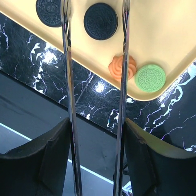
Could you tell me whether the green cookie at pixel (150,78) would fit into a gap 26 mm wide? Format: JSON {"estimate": false}
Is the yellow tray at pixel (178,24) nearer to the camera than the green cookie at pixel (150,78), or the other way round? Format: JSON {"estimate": "yellow tray"}
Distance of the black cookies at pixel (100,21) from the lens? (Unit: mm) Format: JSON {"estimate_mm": 213}
